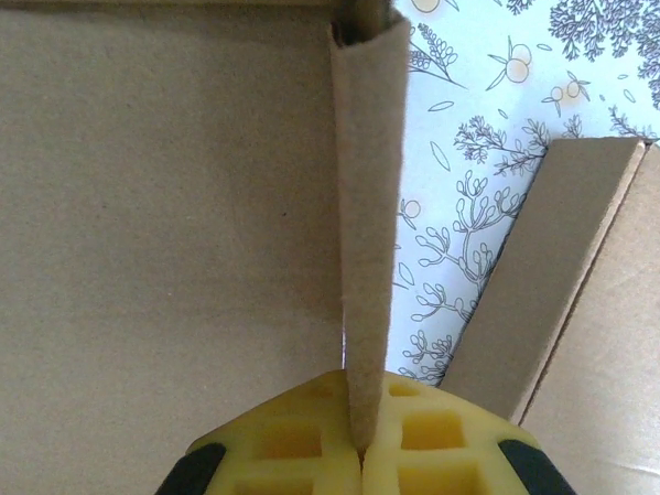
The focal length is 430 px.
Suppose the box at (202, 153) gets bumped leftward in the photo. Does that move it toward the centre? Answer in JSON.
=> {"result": "no"}
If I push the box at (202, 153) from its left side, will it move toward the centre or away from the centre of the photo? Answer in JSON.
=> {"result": "toward the centre"}
